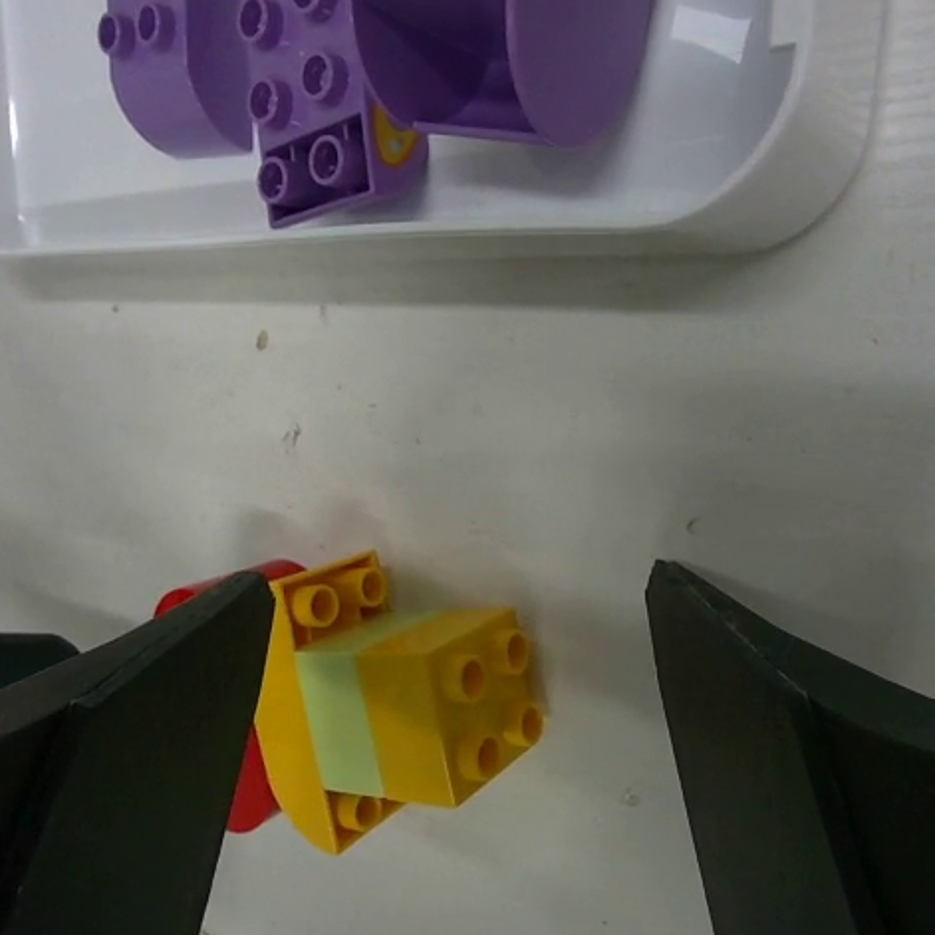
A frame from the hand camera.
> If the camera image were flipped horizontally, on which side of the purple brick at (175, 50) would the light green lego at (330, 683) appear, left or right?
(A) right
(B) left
B
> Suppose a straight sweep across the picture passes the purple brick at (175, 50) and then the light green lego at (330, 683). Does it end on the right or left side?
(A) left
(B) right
B
